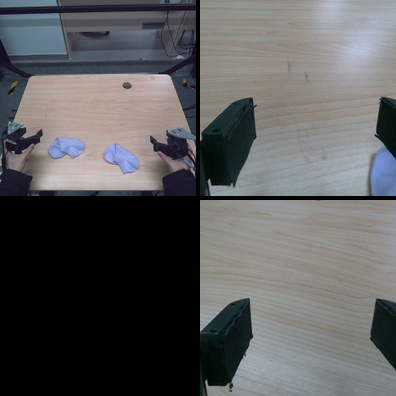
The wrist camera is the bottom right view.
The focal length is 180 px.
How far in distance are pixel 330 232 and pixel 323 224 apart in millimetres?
26

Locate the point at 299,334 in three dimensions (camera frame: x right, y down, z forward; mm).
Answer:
(1, 34, 168)

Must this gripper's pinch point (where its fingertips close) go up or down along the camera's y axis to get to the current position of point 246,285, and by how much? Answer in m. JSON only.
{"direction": "up", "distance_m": 0.022}

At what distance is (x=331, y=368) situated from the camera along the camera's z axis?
0.147 metres

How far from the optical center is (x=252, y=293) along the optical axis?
0.202 metres

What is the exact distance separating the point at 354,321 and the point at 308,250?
0.400ft

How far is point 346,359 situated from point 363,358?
0.046 feet

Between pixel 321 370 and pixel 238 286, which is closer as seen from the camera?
pixel 321 370

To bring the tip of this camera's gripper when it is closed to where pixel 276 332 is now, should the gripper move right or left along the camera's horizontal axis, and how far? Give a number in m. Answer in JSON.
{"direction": "left", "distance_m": 0.028}

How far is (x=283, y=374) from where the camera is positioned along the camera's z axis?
0.145m

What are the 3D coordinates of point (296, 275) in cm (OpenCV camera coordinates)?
(-0.3, -2.8, 21.8)

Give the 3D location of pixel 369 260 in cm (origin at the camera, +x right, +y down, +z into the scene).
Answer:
(9.2, -4.9, 23.0)

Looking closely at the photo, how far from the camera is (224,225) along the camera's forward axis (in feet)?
0.989

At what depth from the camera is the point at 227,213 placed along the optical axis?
330 mm

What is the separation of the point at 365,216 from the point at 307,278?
0.582 feet

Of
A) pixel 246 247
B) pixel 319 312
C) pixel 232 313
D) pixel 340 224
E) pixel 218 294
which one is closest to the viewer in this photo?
pixel 232 313

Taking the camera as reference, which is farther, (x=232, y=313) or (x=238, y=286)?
(x=238, y=286)

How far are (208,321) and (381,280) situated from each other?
7.73 inches

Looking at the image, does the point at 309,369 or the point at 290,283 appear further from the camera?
the point at 290,283

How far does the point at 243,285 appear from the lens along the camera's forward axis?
0.211m

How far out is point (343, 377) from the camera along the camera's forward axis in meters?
0.142

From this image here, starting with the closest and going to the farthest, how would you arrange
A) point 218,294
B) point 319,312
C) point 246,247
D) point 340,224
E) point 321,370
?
point 321,370 → point 319,312 → point 218,294 → point 246,247 → point 340,224

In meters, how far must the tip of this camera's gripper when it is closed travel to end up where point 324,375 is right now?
0.066

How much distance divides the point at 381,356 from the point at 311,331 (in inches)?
2.52

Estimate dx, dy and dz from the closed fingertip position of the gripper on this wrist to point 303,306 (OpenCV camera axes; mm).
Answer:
(-1, 3, 75)

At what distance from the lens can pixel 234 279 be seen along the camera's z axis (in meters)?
0.218

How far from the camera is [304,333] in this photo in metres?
0.168
